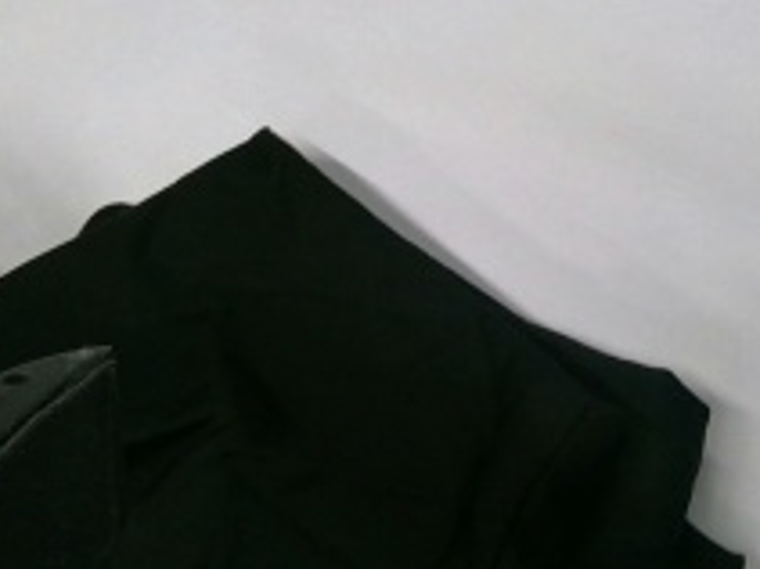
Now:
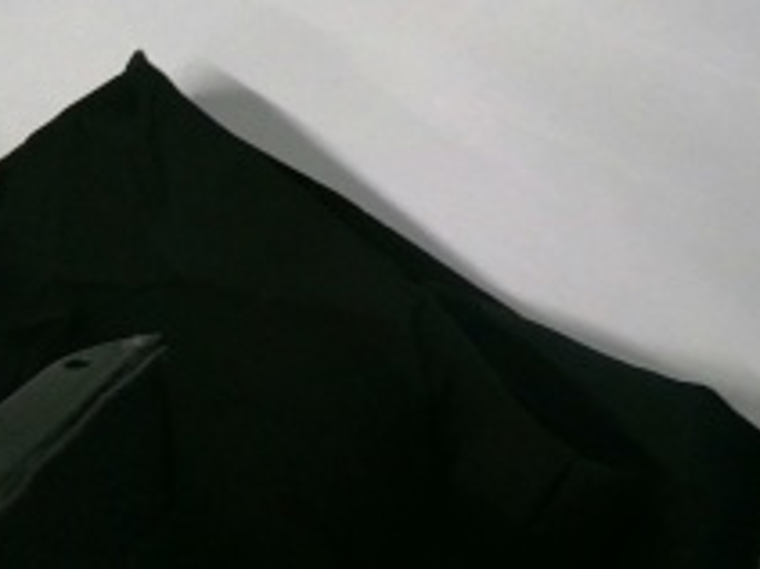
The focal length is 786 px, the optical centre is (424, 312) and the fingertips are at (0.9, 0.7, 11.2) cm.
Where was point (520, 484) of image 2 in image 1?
[548, 430]
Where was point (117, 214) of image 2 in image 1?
[250, 241]
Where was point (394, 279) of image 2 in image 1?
[459, 302]
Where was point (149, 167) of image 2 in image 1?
[277, 210]
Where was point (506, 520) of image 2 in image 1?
[538, 453]
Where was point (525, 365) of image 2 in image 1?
[555, 353]
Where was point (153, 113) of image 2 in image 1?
[282, 172]
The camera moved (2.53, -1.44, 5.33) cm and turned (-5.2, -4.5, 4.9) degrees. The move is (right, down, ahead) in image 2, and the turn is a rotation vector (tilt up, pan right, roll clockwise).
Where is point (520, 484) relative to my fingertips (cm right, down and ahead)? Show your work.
In image 1: (548, 430)
Lens distortion: small
Corrected for the turn = (548, 430) rotated by (5.2, 4.5, -4.9) degrees = (617, 345)
Parallax in y = 345 - 484 = -139 px
Pixels from centre = 345 - 312 = 33 px
Depth = (focal length × move down - pixels from centre × move ahead) / parallax = (786 × (-1.44) - 33 × 5.33) / (-139) = (-1131.84 - 175.89) / (-139) = -1307.73 / (-139) = 9.4 cm
Right of the camera = (x - centre x) × depth / focal length = (520 - 424) × 9.4 / 786 = 1.1 cm
Down from the camera = (y - centre y) × depth / focal length = (484 - 312) × 9.4 / 786 = 2.1 cm
Offset = (right, down, depth) - fingertips = (1.1, 2.1, 9.4) - (0.9, 0.7, 11.2) = (0.2, 1.4, -1.8) cm
Would closing now pinch that exact spot? yes
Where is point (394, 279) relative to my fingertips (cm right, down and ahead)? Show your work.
In image 1: (459, 302)
Lens distortion: small
Corrected for the turn = (459, 302) rotated by (5.2, 4.5, -4.9) degrees = (517, 224)
Parallax in x = 517 - 394 = 123 px
Pixels from centre = 517 - 424 = 93 px
Depth = (focal length × move right - pixels from centre × move ahead) / parallax = (786 × 2.53 - 93 × 5.33) / 123 = (1988.58 - 495.69) / 123 = 1492.89 / 123 = 12.1 cm
Right of the camera = (x - centre x) × depth / focal length = (394 - 424) × 12.1 / 786 = -0.5 cm
Down from the camera = (y - centre y) × depth / focal length = (279 - 312) × 12.1 / 786 = -0.5 cm
Offset = (right, down, depth) - fingertips = (-0.5, -0.5, 12.1) - (0.9, 0.7, 11.2) = (-1.4, -1.2, 0.9) cm
Would closing now pinch that exact spot? maybe
